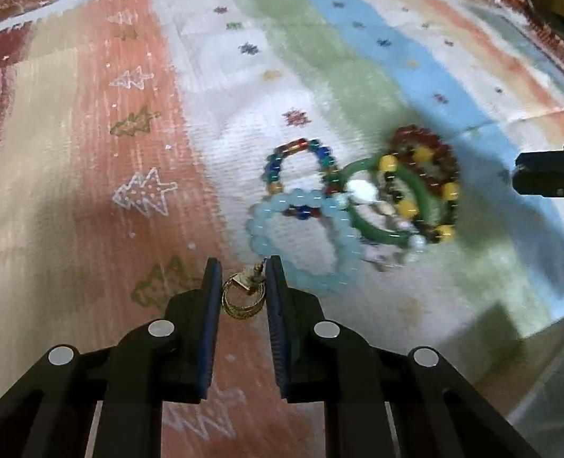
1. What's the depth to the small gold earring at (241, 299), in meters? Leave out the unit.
0.118
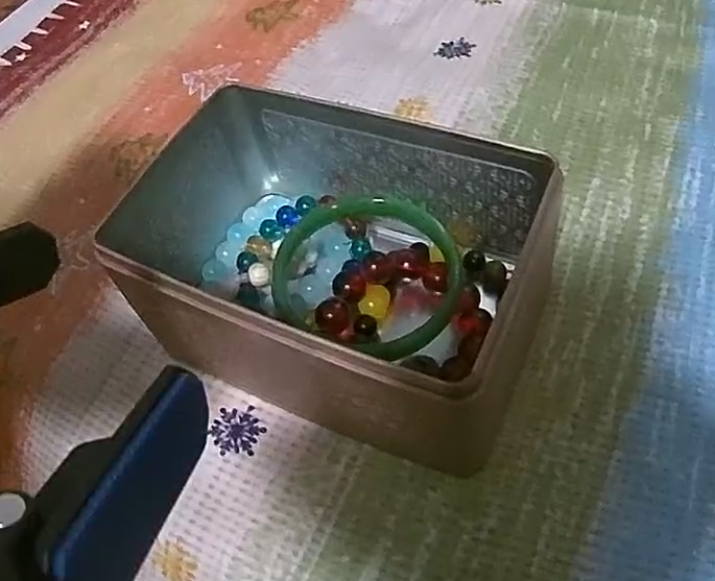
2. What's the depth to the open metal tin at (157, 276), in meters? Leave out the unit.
0.200
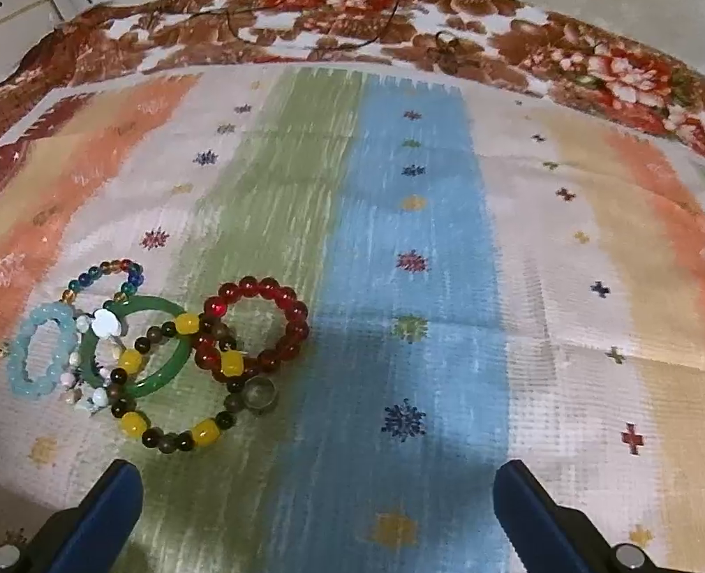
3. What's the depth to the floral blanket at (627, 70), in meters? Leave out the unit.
0.604
